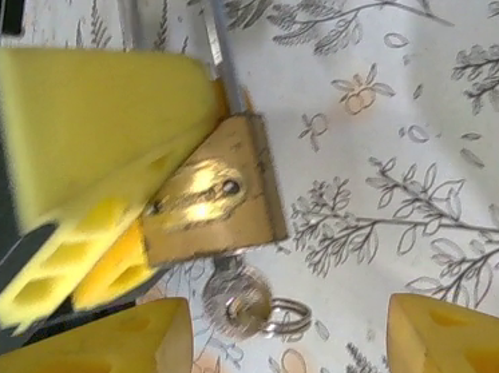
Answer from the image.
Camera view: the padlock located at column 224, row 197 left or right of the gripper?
left
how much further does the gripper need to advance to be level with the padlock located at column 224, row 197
1.3 cm
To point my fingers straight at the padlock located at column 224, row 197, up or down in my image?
up
